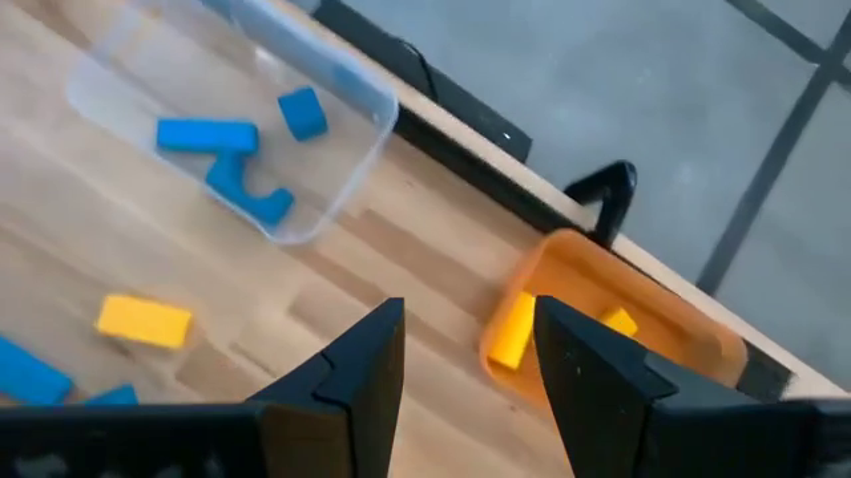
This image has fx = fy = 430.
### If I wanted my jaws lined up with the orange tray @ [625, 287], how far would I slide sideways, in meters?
right: 0.157 m

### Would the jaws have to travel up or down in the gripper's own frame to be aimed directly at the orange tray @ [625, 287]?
down

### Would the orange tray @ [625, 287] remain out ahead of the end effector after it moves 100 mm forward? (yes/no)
yes

